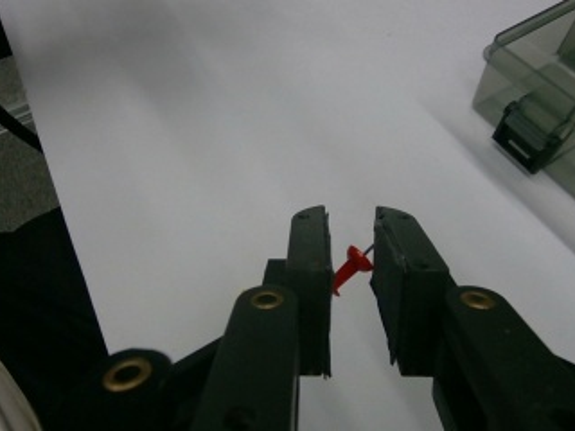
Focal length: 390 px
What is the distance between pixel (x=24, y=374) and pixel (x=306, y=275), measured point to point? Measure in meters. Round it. Estimated: 0.25 meters.
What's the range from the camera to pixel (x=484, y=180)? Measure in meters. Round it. 0.18 meters, roughly.
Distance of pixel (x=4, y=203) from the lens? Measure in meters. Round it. Pixel (x=4, y=203) sits about 0.91 meters away.
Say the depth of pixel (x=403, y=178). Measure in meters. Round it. It's about 0.18 meters away.
